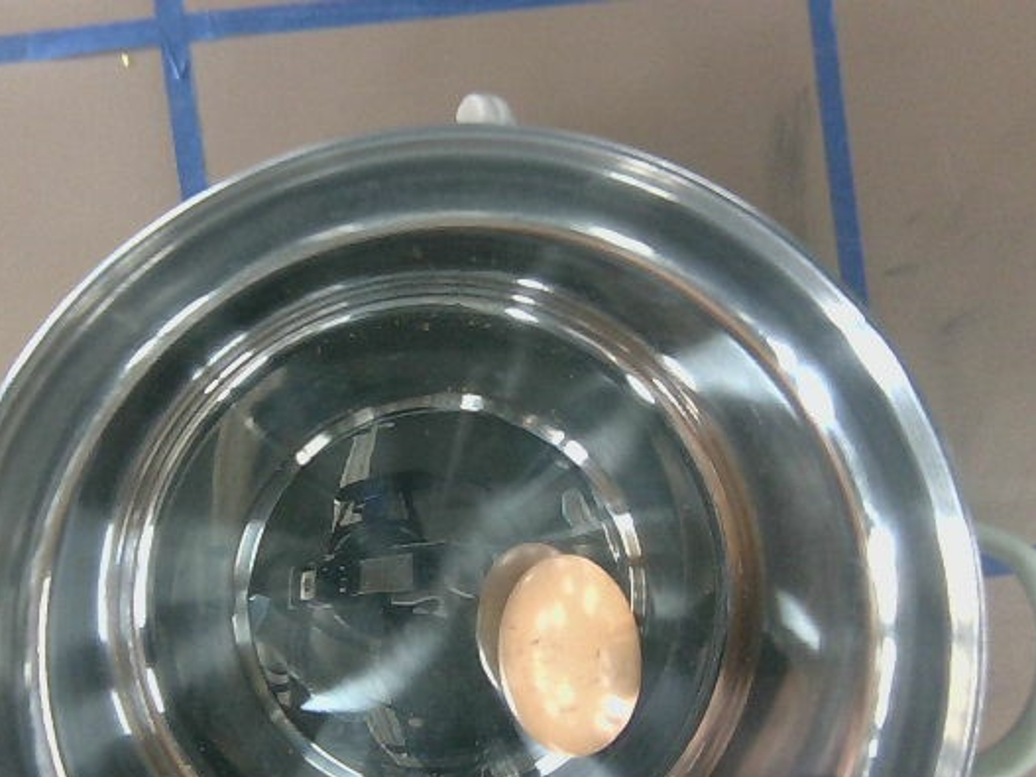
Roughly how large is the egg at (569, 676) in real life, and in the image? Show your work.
Physical span ≈ 6.0 cm
Edges: (569, 555), (569, 754)
Span in the image = 754 - 555 = 199 px
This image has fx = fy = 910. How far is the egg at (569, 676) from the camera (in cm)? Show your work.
Distance from the camera = focal length × physical span / span in the image = 910 × 6.0 / 199 = 27.4 cm
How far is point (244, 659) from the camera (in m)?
0.29
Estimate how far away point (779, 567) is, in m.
0.26
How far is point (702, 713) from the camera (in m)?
0.28
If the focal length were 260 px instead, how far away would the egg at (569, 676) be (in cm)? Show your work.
Distance from the camera = focal length × physical span / span in the image = 260 × 6.0 / 199 = 7.8 cm
